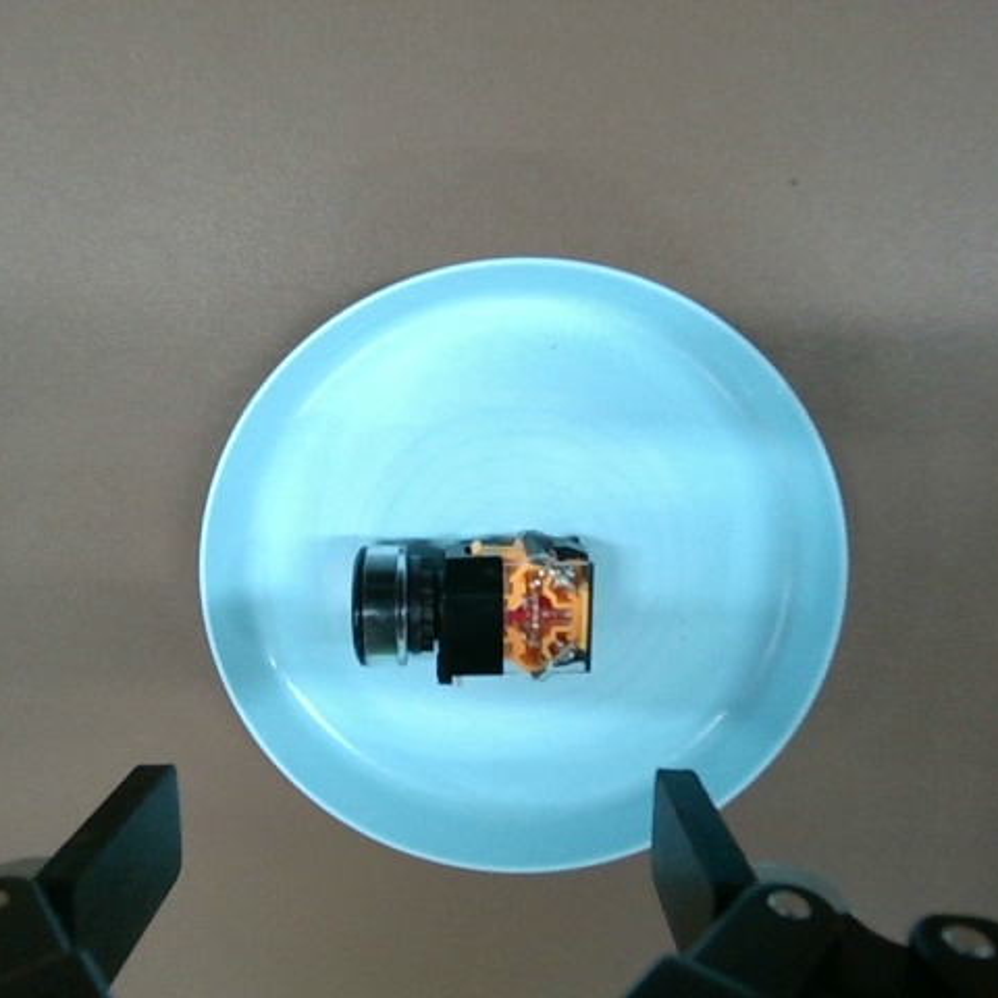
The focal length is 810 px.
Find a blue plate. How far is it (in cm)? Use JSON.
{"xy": [710, 418], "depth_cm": 23.1}
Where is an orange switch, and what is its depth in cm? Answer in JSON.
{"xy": [477, 610], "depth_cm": 22.2}
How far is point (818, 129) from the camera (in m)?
0.221
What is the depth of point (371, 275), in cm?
23.3
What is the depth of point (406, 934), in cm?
28.6
